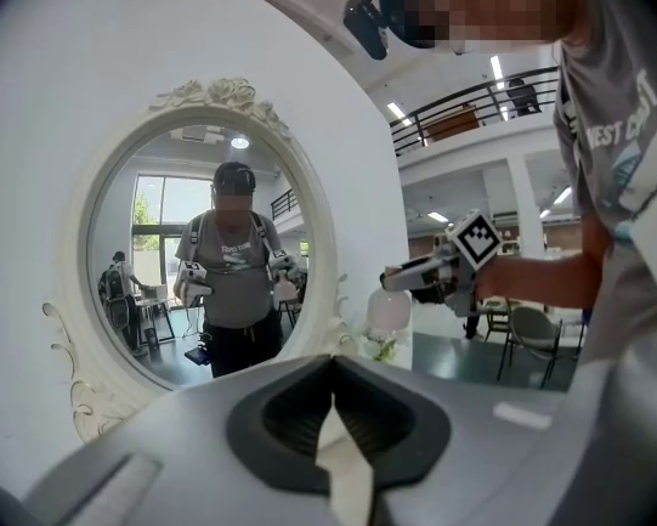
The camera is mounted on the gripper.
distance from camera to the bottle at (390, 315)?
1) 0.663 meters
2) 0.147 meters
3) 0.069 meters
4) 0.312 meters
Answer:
4) 0.312 meters
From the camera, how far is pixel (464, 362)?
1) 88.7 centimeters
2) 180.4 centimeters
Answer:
2) 180.4 centimeters
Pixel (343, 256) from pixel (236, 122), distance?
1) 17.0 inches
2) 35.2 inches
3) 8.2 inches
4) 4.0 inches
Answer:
1) 17.0 inches
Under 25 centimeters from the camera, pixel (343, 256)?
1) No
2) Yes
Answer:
1) No
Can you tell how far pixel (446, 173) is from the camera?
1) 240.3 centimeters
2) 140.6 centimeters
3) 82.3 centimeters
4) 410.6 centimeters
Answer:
1) 240.3 centimeters
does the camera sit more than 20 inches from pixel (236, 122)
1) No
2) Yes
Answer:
1) No
